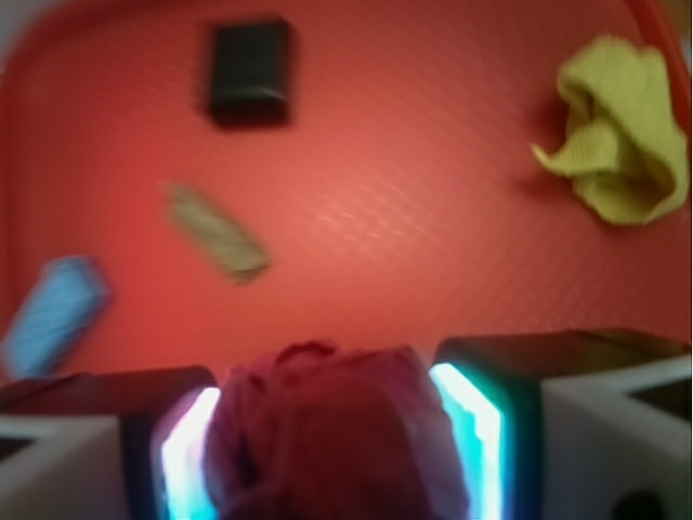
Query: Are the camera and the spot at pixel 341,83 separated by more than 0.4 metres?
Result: no
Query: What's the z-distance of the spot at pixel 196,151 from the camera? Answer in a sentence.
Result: In camera coordinates, the spot at pixel 196,151 has a depth of 19.4 centimetres.
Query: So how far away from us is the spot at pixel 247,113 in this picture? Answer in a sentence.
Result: Seen from the camera, the spot at pixel 247,113 lies at a depth of 18.6 centimetres.
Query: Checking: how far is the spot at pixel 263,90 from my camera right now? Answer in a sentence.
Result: The spot at pixel 263,90 has a depth from the camera of 17.6 centimetres.
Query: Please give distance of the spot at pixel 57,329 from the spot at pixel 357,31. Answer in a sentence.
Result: From the spot at pixel 57,329 to the spot at pixel 357,31 it is 22.9 centimetres.
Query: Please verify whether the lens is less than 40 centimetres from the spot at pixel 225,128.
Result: yes
